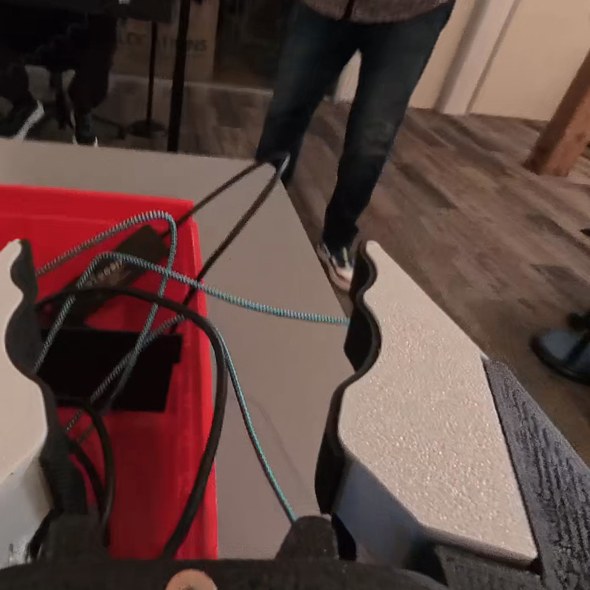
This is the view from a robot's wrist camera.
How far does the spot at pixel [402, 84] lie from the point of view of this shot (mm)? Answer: 1436
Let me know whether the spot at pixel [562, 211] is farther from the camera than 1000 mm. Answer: yes
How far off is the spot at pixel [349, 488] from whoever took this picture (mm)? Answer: 75
